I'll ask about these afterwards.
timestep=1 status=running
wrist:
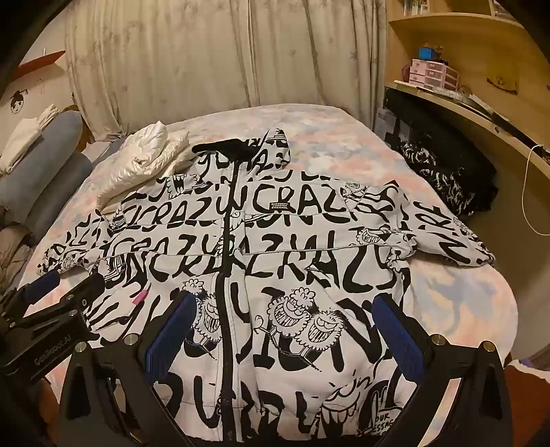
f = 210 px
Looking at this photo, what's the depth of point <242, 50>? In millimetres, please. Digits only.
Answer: 1086
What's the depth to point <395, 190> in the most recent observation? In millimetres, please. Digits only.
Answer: 487
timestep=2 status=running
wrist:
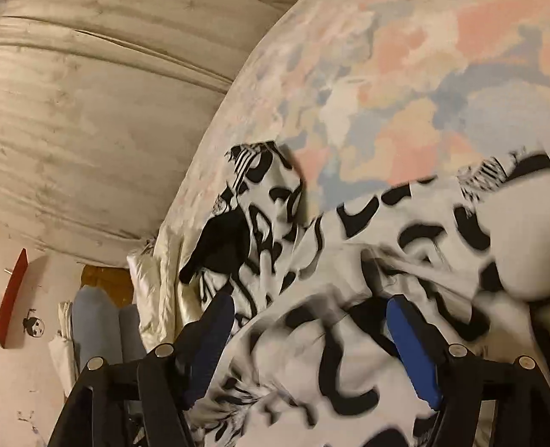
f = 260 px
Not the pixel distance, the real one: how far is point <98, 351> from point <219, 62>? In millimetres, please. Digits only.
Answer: 1493
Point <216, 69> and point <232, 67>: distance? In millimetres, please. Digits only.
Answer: 77
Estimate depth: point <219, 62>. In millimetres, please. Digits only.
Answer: 1103
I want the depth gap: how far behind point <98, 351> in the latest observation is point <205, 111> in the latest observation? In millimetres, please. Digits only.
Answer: 347
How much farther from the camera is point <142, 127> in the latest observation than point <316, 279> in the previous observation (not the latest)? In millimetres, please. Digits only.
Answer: 869
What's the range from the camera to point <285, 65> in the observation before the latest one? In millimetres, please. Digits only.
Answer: 1205
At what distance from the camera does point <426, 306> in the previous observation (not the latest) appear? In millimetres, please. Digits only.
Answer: 305
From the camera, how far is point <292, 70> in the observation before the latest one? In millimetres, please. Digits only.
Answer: 1242
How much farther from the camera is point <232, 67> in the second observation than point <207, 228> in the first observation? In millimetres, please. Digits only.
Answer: 700
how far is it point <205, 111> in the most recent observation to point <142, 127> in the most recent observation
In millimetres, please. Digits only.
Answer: 357
